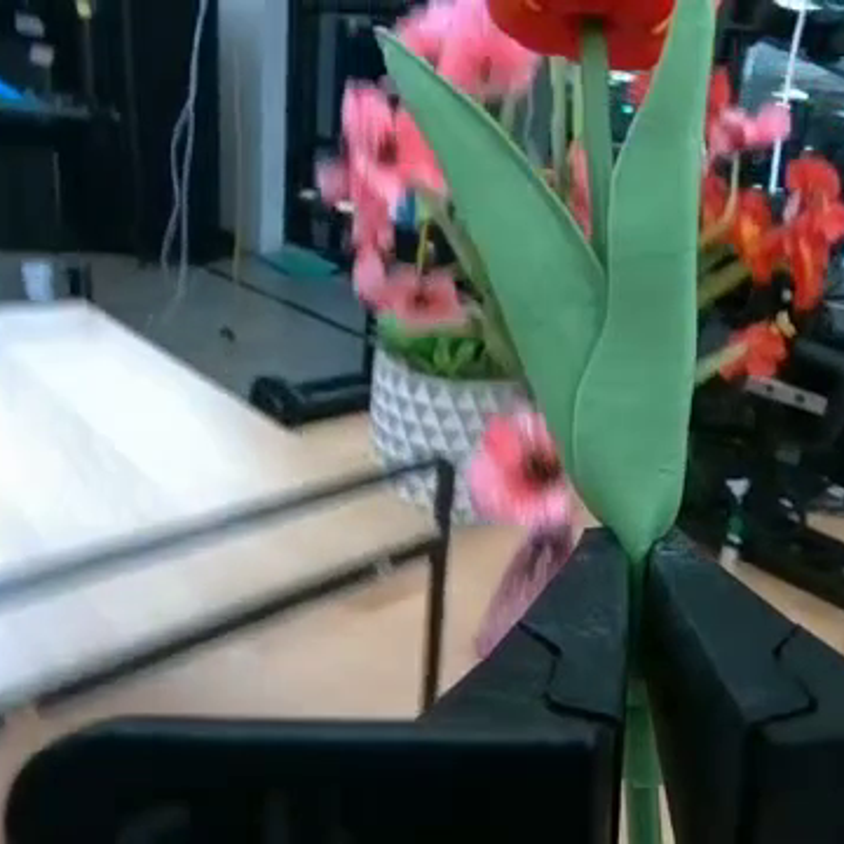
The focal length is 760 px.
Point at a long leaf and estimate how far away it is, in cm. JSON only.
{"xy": [545, 270], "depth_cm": 10.5}
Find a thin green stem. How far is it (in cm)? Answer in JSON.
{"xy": [591, 38], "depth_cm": 11.6}
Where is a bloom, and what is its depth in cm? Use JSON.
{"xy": [514, 472], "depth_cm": 18.4}
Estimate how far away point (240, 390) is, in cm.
292.5
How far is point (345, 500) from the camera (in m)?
0.343
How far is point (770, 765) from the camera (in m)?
0.053
